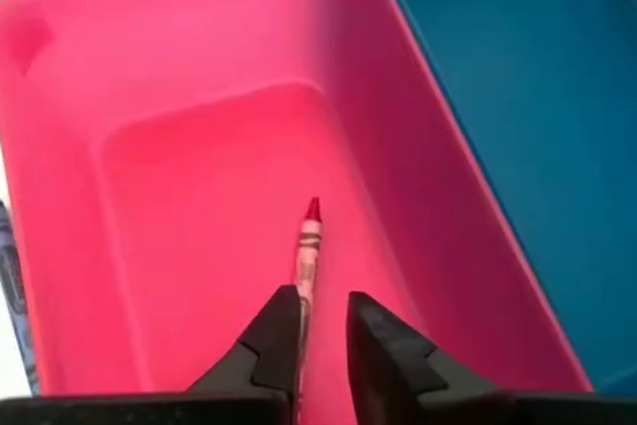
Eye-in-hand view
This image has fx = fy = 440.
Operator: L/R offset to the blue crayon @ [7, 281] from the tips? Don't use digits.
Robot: one hundred twenty-five millimetres to the left
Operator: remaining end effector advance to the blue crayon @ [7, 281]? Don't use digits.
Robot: sixty-four millimetres
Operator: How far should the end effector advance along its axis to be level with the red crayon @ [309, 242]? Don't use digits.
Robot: seventy-six millimetres
